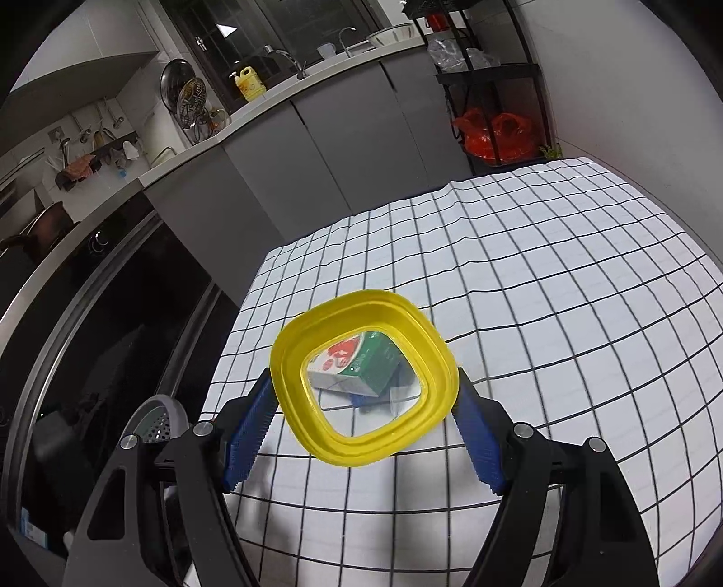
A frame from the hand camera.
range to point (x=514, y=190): 35.2 centimeters
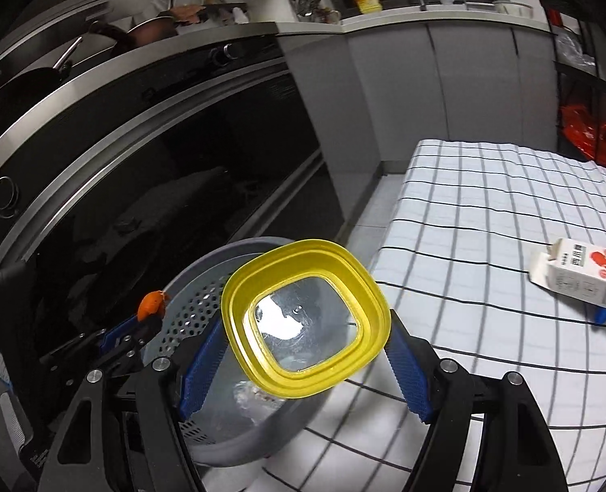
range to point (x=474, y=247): 21.0 centimeters
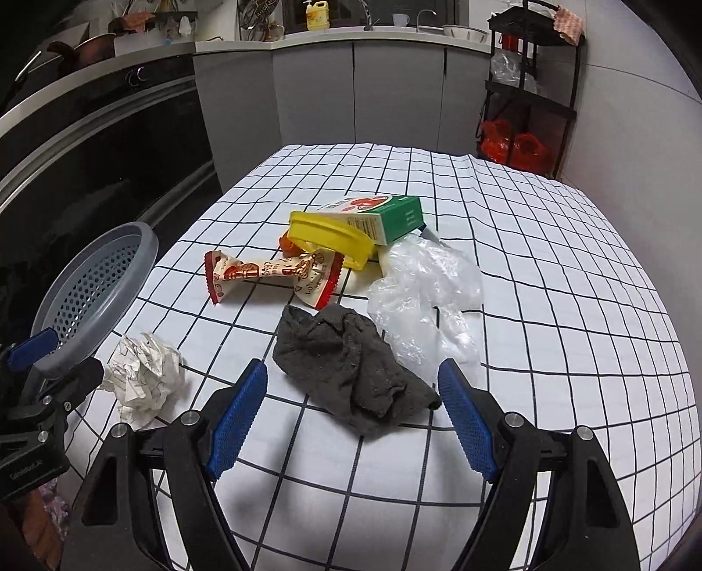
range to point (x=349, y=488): 12.2 centimeters
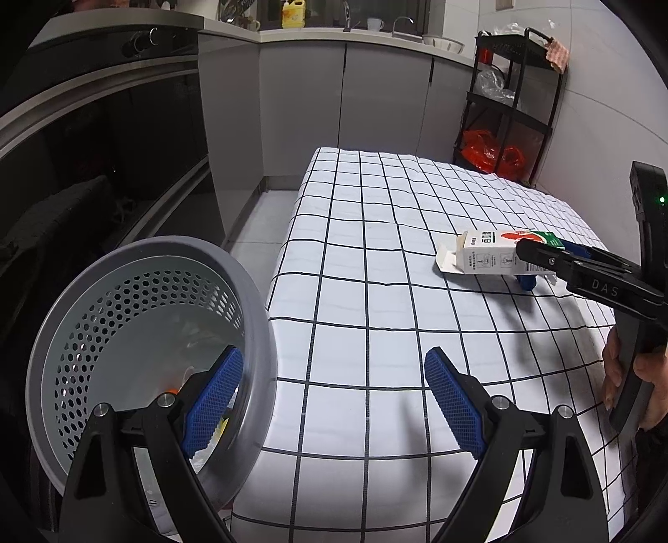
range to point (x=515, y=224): 32.0 centimeters
